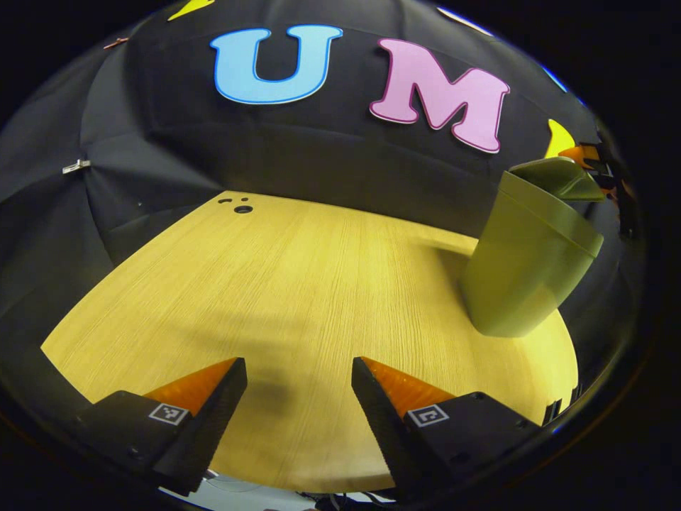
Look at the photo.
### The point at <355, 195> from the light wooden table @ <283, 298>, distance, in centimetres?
40.3

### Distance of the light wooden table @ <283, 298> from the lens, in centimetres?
33.5

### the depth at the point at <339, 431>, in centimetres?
17.4

